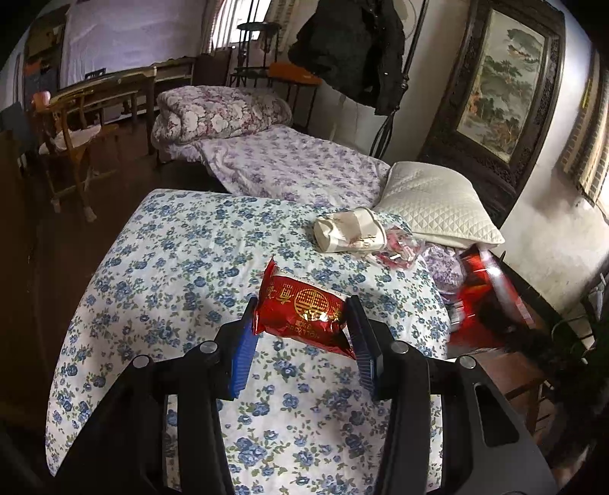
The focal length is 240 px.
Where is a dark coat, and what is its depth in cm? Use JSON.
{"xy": [326, 43], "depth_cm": 67.1}
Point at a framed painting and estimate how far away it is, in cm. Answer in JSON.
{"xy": [491, 139], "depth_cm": 81.7}
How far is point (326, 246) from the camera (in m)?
0.316
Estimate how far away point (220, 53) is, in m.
1.962
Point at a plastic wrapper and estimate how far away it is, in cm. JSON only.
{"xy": [307, 313], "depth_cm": 10.5}
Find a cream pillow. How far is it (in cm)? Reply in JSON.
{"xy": [442, 210], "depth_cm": 55.5}
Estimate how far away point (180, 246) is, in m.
0.283
